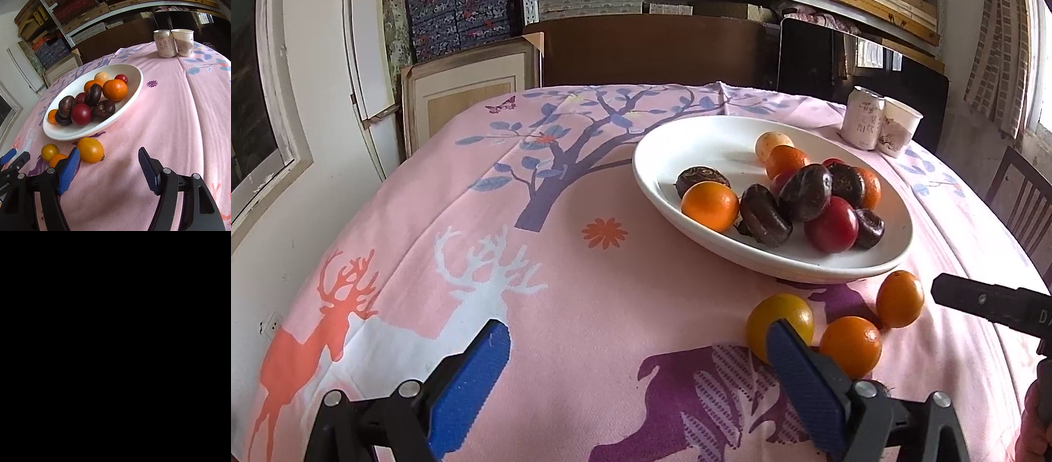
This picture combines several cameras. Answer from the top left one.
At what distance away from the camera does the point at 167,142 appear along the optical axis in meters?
0.128

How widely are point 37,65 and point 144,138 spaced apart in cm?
170.5

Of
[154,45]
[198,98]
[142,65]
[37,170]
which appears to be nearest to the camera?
[198,98]

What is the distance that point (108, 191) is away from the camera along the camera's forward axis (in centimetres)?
11.2

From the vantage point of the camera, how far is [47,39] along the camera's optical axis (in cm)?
101.7

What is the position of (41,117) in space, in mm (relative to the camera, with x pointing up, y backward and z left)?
(-5, -339, 273)

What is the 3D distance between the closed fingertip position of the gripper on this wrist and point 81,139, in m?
0.042

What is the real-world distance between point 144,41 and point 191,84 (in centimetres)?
95.4

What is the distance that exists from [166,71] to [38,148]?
37.9 centimetres

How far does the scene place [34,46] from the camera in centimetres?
100.5

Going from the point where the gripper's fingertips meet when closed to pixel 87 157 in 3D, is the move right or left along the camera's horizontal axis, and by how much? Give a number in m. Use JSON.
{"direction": "left", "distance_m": 0.029}

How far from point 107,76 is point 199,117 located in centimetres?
22.7

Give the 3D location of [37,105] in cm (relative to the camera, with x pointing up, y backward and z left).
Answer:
(5.7, -44.8, 38.8)

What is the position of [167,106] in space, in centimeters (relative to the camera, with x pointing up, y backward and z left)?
(1.5, -16.5, -8.5)

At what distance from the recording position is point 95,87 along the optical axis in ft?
0.609

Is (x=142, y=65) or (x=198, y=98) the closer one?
(x=198, y=98)

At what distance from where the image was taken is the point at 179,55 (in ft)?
0.879

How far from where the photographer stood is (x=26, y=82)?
3.341 ft

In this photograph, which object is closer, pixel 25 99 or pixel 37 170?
pixel 37 170

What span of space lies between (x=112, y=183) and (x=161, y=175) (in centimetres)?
7.5

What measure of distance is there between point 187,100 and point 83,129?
190 mm

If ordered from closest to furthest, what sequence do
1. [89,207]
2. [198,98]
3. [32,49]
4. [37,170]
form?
[89,207] → [198,98] → [37,170] → [32,49]

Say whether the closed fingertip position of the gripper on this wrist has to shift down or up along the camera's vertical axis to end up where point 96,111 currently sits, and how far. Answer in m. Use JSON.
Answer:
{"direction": "up", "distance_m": 0.049}

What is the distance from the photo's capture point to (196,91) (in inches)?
6.15

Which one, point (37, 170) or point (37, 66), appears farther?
point (37, 66)

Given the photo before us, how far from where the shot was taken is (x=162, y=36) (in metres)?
0.236

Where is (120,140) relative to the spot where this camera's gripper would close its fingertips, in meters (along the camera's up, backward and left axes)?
(0.006, -0.034, -0.013)
